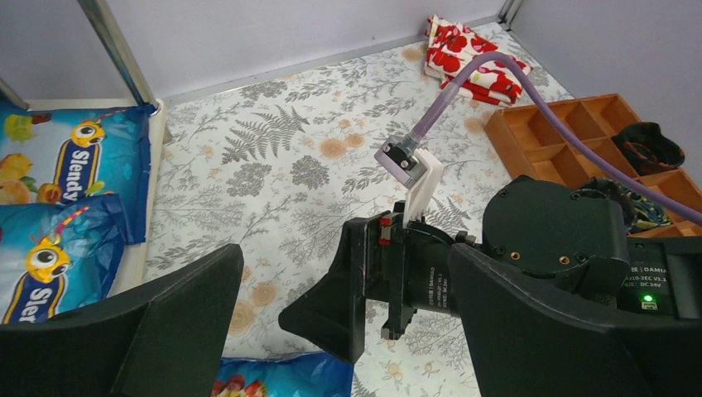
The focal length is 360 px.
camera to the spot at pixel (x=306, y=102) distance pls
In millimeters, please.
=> 615
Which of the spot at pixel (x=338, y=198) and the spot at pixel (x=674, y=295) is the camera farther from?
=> spot at pixel (x=338, y=198)
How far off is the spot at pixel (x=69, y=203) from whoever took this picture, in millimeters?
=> 364
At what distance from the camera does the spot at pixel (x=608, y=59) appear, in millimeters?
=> 690
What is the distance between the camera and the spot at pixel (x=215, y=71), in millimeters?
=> 602
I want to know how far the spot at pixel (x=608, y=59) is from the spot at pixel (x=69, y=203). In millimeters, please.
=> 904
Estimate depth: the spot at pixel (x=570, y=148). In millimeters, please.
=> 566
